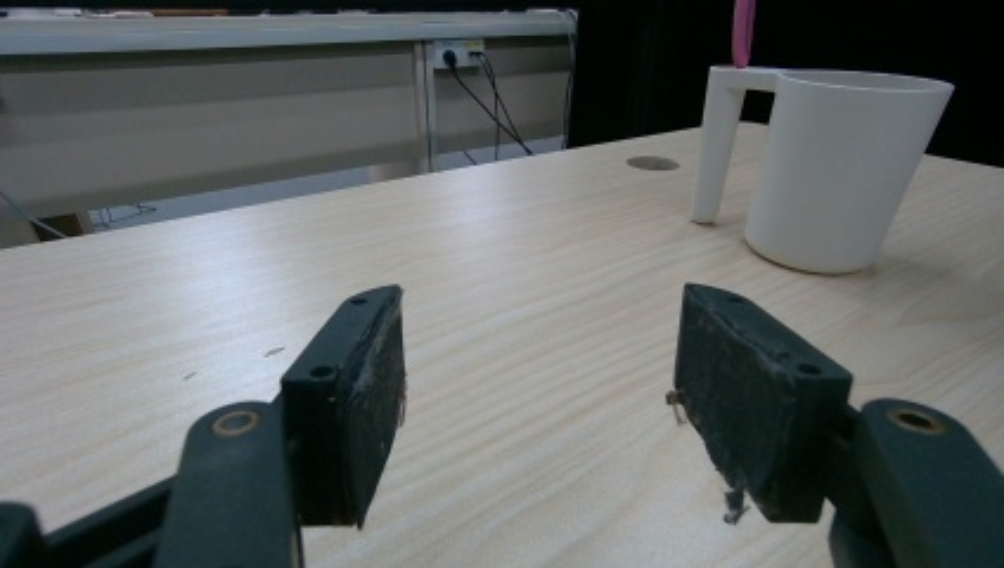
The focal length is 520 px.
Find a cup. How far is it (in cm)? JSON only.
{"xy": [844, 166], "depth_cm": 25.1}
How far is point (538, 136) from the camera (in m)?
1.788
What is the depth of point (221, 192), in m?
1.351
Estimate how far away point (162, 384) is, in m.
0.203
